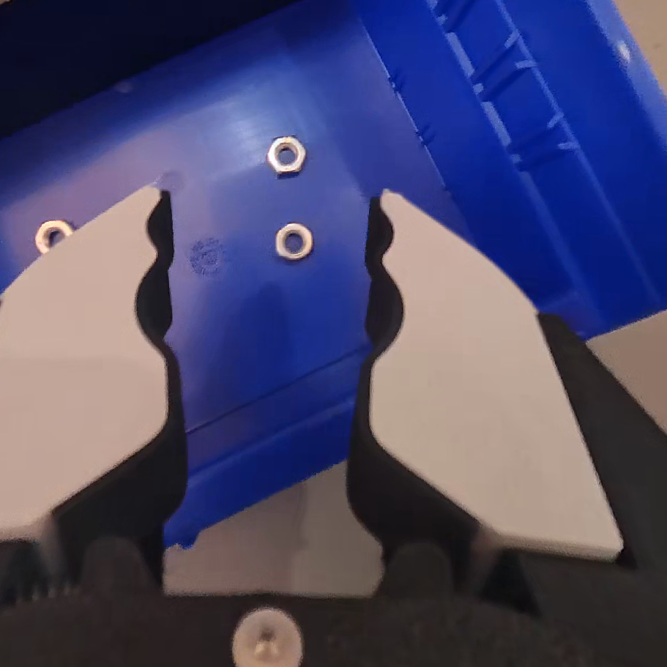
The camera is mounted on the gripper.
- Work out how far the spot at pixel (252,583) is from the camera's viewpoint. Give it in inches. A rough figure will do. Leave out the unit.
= 9
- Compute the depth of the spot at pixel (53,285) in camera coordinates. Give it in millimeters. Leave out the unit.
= 91
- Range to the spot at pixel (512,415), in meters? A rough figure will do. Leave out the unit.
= 0.08
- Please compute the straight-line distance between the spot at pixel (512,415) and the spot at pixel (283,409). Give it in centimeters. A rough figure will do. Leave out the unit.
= 14
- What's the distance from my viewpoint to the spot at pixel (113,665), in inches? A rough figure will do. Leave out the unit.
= 2
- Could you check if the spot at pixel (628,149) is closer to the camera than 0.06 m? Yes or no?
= No.
